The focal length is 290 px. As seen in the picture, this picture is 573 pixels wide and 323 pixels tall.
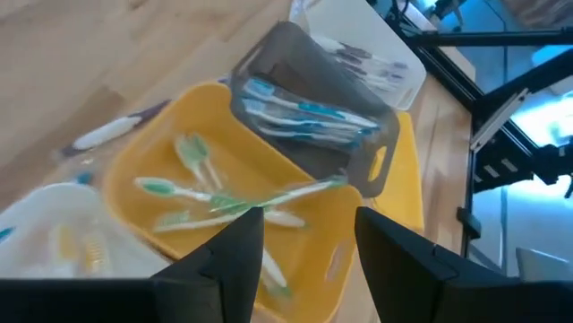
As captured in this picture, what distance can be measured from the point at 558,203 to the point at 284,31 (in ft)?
11.660

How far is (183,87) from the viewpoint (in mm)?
332

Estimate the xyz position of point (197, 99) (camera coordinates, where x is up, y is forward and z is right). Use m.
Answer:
(0.058, 0.259, -0.081)

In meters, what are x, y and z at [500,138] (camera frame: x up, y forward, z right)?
(0.060, 0.671, 0.495)

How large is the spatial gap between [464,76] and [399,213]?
16.82 inches

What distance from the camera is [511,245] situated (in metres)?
2.100

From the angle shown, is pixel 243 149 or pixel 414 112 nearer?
pixel 243 149

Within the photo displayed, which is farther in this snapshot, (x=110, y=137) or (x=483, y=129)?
(x=483, y=129)

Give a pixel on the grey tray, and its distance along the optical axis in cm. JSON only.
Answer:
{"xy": [295, 54], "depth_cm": 37.9}

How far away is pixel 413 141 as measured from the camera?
0.498 m

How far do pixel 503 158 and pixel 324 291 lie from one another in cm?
67.5

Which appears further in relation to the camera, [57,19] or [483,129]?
[483,129]

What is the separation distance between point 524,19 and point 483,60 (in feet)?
5.074

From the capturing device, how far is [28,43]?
270 millimetres

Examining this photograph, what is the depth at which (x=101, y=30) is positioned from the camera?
1.014ft

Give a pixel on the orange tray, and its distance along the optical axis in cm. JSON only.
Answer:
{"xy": [134, 179], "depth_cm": 23.1}

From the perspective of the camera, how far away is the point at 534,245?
2247mm

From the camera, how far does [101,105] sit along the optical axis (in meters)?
0.282

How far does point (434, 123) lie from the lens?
567 millimetres
